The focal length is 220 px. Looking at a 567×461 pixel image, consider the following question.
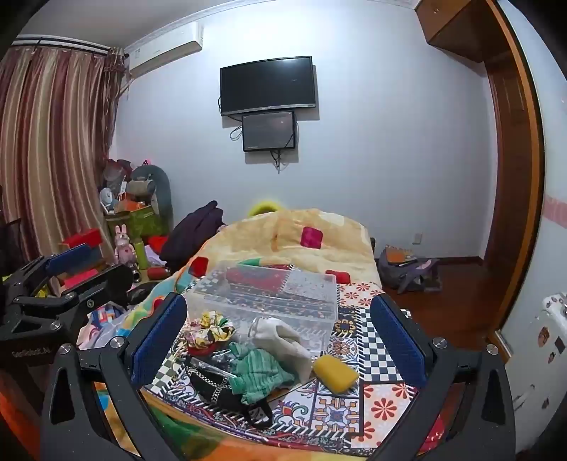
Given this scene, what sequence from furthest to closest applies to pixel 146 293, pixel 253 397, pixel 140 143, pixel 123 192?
pixel 140 143 > pixel 123 192 > pixel 146 293 > pixel 253 397

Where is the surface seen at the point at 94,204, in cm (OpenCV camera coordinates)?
(-161.9, -27.2, 141.9)

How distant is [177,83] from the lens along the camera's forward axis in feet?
4.871

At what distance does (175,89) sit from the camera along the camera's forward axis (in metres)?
1.508

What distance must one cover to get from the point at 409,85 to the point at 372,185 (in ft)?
3.026

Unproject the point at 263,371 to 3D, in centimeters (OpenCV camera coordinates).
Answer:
(-1.8, 17.1, 23.8)

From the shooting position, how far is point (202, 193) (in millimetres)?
1799

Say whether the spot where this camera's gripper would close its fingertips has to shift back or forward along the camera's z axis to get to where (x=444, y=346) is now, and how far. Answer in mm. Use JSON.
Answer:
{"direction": "back", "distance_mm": 70}

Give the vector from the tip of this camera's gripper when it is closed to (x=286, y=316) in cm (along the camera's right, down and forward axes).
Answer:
(1.3, 8.4, 18.1)

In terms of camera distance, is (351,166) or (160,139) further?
(160,139)

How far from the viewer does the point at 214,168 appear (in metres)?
1.708

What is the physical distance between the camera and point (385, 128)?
4.466 feet

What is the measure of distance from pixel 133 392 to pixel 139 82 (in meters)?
2.603

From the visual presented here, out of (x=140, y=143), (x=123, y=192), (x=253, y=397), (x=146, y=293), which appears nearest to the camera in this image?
(x=253, y=397)

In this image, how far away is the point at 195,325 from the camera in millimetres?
313

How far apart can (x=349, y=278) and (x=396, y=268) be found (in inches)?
34.97

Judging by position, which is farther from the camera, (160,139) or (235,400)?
(160,139)

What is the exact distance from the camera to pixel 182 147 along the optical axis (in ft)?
5.522

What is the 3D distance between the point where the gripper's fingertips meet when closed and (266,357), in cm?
17.8

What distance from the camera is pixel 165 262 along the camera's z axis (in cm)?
107.3

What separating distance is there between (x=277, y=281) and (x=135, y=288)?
0.697m

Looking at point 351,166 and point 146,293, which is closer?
point 146,293

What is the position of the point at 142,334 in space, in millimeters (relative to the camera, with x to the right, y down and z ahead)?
(-55, 40, 70)

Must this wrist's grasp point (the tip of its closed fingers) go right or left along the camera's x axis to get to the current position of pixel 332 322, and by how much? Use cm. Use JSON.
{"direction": "right", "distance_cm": 8.2}

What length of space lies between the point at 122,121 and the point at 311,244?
233.9cm

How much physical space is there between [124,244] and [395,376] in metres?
1.348

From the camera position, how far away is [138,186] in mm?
1656
